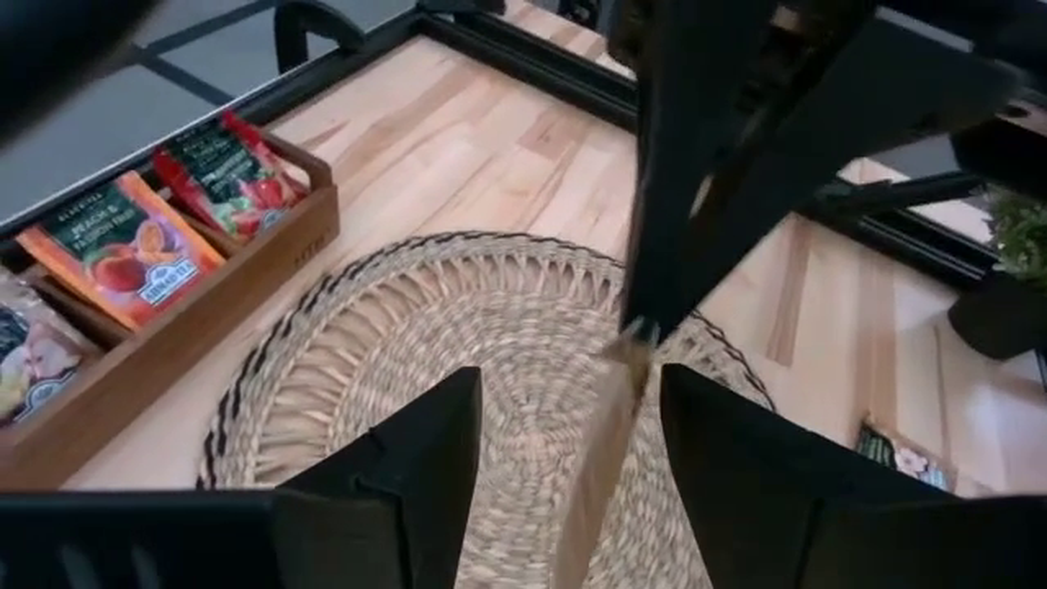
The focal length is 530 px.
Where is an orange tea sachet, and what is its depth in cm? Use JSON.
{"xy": [115, 244], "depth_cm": 28.7}
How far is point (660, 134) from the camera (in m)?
0.111
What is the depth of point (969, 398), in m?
0.449
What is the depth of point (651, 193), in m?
0.115
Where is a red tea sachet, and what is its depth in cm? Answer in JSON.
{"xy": [220, 169], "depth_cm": 33.3}
